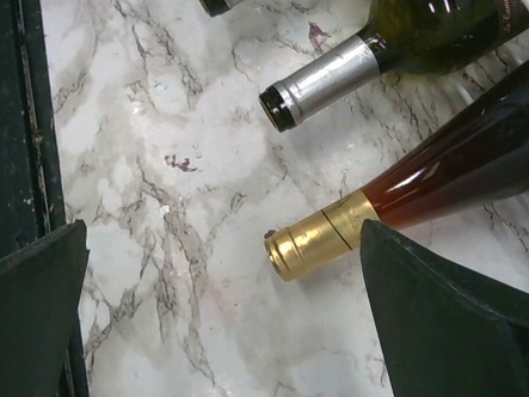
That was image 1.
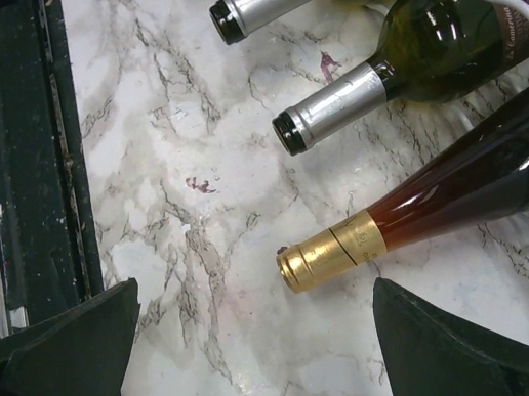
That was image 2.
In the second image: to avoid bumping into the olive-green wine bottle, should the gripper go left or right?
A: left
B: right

A

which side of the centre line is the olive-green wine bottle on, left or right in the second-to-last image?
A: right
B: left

A

